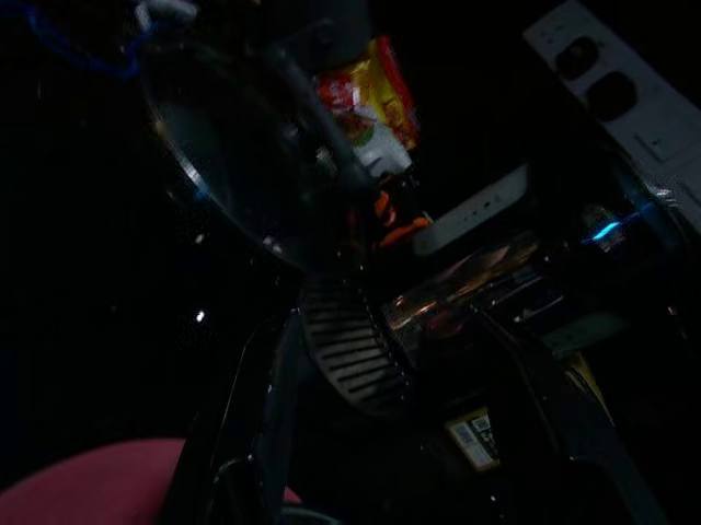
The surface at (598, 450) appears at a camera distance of 67 millimeters.
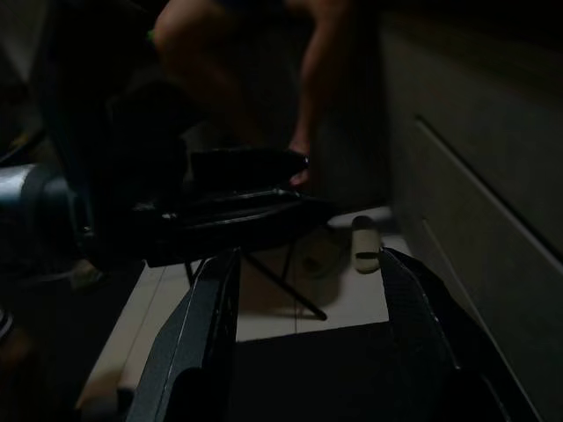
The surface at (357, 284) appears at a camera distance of 1020 millimeters.
